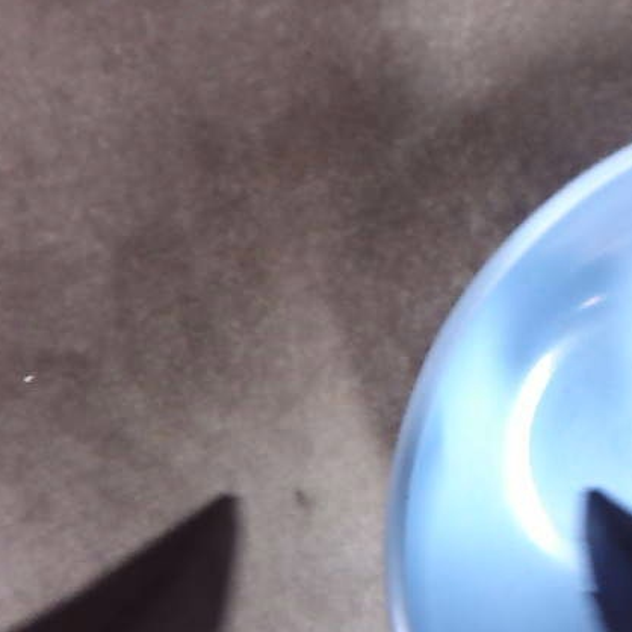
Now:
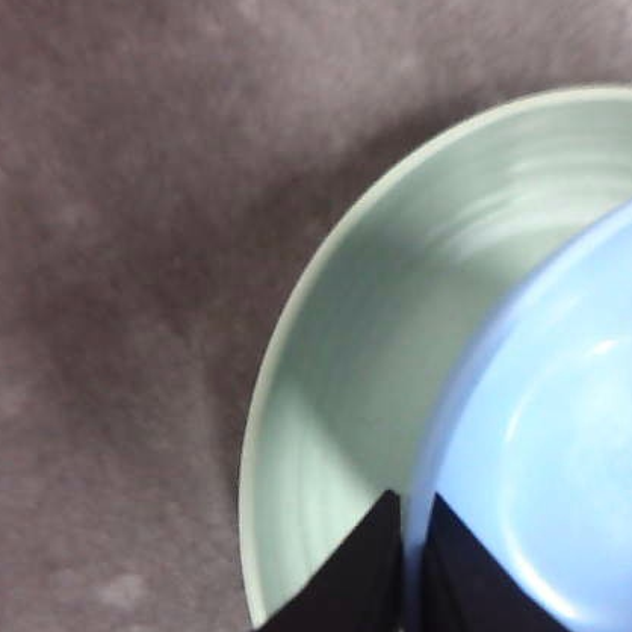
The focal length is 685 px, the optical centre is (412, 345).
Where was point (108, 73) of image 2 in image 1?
out of view
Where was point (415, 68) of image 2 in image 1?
out of view
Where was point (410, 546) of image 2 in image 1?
on the gripper
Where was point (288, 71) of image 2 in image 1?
out of view
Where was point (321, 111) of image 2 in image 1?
out of view
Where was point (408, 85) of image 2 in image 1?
out of view
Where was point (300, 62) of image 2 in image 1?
out of view
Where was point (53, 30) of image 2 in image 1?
out of view
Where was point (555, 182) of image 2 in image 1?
out of view
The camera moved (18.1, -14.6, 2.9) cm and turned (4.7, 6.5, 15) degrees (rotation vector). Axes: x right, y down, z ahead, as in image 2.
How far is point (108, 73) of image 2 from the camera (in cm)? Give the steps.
In image 1: out of view, so can't triangulate
Depth by eye ≈ 16.8 cm
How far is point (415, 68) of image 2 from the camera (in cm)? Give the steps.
In image 1: out of view, so can't triangulate
Depth by eye ≈ 18.8 cm
